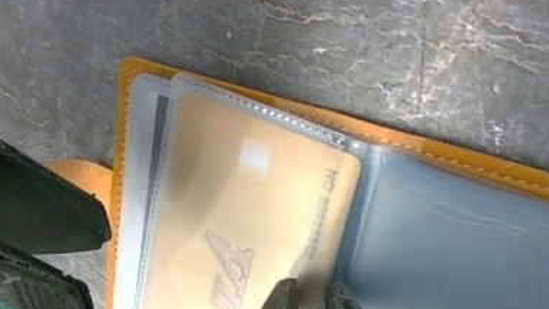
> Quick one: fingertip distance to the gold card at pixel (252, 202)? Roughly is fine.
1 in.
